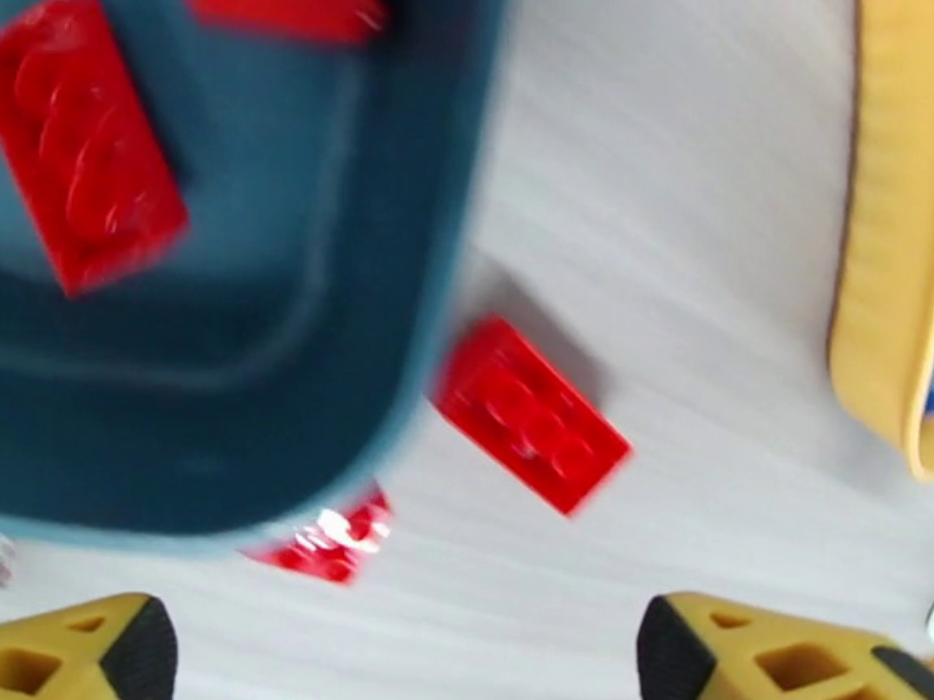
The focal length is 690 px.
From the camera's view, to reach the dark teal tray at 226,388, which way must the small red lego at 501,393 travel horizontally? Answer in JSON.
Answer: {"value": "left"}
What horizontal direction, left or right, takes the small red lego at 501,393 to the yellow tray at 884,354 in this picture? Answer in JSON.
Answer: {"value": "right"}
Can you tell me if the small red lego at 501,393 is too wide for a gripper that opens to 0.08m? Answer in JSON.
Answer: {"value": false}
